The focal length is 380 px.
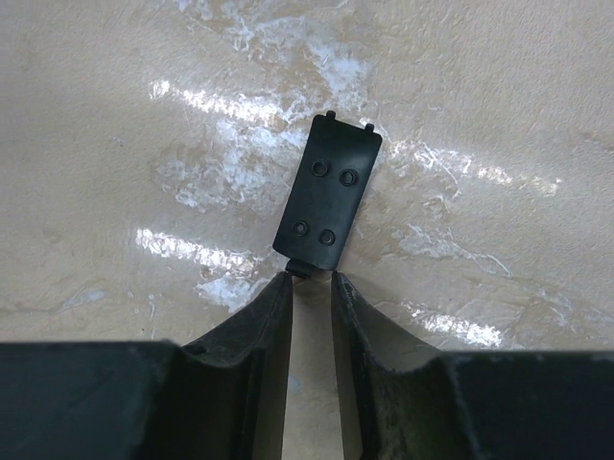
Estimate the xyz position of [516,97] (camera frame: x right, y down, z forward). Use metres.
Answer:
(0.075, -0.052, 0.139)

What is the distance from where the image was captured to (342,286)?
12.6 cm

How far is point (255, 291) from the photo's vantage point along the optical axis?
0.525ft

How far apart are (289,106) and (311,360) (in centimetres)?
10.5

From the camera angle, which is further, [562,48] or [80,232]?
[80,232]

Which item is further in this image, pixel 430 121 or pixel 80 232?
pixel 80 232

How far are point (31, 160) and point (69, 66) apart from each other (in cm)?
4.5

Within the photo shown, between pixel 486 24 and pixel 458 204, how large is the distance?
67 millimetres

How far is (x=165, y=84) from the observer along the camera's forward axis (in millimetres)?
154

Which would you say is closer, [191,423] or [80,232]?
[191,423]

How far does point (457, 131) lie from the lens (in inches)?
5.63

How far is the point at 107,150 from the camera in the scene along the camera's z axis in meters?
0.161

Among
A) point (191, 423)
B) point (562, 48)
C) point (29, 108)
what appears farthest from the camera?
point (29, 108)

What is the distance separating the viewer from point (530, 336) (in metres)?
0.149

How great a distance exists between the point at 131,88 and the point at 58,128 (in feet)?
0.127

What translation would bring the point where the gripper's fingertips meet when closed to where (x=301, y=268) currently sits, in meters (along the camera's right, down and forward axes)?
(-0.004, -0.005, 0.004)

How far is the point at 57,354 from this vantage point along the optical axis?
0.033m

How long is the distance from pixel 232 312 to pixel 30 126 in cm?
12.1

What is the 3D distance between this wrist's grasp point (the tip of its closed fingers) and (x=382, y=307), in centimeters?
3.2

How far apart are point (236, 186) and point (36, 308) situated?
4.44 inches

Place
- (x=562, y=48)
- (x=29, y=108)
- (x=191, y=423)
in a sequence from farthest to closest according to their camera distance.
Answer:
(x=29, y=108), (x=562, y=48), (x=191, y=423)

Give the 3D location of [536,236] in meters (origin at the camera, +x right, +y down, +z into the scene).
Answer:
(0.085, 0.000, 0.144)

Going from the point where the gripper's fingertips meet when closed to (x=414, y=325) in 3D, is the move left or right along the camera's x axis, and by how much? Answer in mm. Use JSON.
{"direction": "right", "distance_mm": 42}

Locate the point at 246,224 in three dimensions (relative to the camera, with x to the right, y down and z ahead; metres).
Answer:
(-0.029, -0.005, 0.157)

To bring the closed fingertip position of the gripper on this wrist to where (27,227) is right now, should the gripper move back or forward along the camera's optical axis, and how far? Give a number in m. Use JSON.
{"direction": "forward", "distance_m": 0.020}

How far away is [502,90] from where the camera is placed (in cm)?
13.9

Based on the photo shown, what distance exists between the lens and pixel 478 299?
14.9 centimetres
